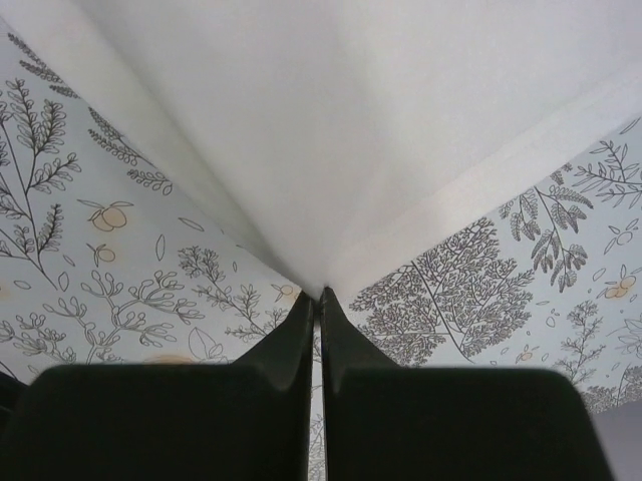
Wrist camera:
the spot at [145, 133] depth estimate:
0.136 m
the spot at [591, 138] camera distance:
0.159 m
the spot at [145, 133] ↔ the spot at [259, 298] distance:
0.090 m
